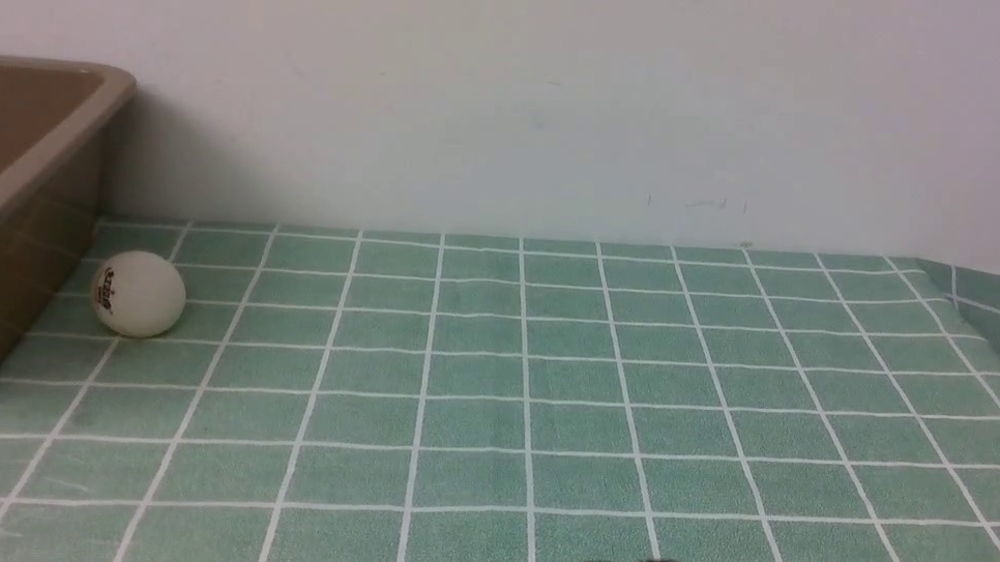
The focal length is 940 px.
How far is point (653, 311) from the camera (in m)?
0.53
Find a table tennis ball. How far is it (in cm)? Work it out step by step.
Position in the image: (138, 291)
Opposite edges: (138, 250), (138, 336)
Span in the image = 336 - 250 = 86 px
Real span ≈ 4.0 cm
Distance = focal length · real span / span in the image = 940 · 4.0 / 86 = 43.7 cm
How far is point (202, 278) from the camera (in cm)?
50.8
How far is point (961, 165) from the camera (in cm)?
59.7
